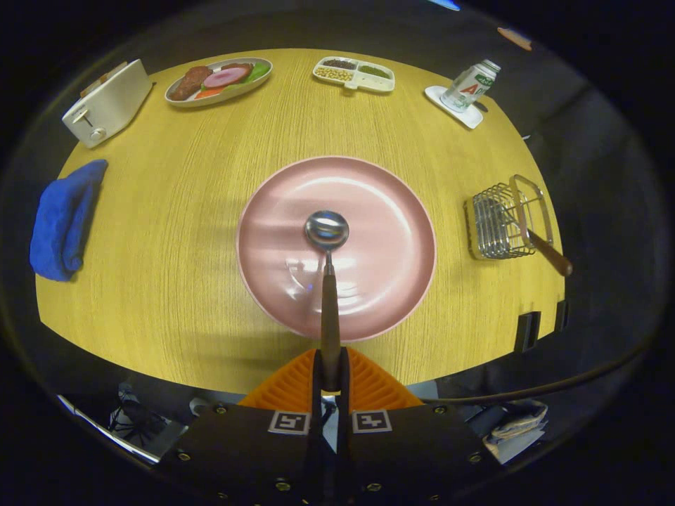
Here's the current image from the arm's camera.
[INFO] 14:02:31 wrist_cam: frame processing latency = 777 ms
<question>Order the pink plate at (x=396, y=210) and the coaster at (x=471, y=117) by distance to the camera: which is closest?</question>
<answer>pink plate</answer>
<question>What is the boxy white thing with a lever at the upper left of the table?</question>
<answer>It is a toaster.</answer>
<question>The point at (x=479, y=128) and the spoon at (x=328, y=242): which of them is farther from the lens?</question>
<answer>point at (x=479, y=128)</answer>
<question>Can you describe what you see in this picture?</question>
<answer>I see my gripper holding a utensil over a plate on a wooden table, with a toaster, a cloth, dishes of food, a can and a wire basket around it.</answer>
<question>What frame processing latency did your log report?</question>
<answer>777 ms</answer>
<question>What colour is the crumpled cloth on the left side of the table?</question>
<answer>The cloth is blue.</answer>
